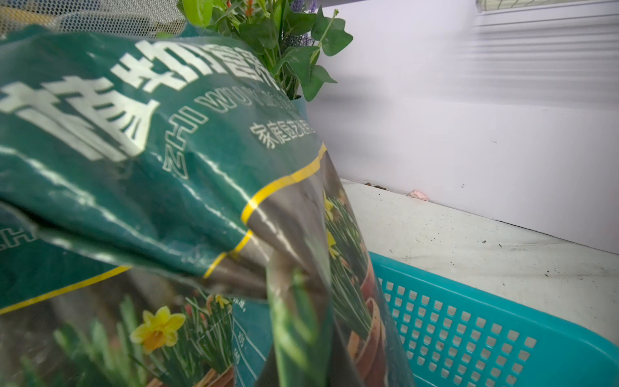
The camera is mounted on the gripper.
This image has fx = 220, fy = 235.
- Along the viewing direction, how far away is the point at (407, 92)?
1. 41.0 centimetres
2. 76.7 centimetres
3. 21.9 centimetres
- 1
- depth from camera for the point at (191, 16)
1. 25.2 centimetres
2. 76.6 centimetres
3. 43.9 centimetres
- 1
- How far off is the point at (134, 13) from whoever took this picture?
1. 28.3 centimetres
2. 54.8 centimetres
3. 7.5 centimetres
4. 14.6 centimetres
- 1
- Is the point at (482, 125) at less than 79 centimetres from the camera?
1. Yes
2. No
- 1
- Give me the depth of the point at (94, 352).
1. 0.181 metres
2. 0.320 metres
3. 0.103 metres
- 3
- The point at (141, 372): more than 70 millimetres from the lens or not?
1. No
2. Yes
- 2
